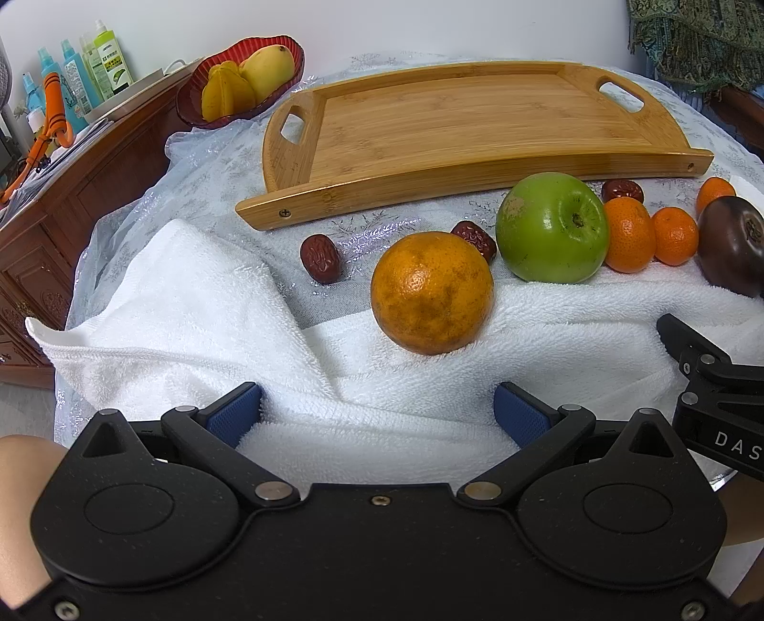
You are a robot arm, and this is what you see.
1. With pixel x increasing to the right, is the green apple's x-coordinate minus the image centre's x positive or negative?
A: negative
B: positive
B
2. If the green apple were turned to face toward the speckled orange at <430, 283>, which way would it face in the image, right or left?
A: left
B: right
A
